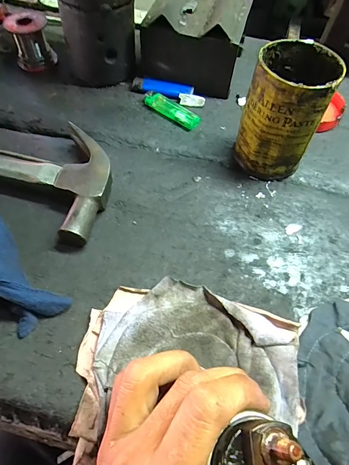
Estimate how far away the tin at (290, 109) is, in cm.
33.6
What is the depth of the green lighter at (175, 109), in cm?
41.1
